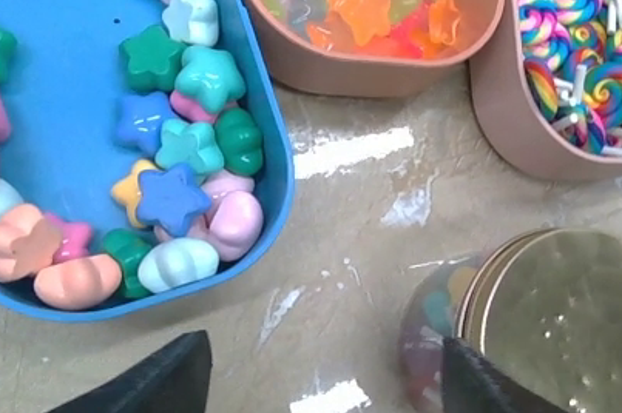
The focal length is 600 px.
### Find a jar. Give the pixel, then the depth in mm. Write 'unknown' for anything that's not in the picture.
(412, 367), 226 mm

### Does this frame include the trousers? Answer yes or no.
No.

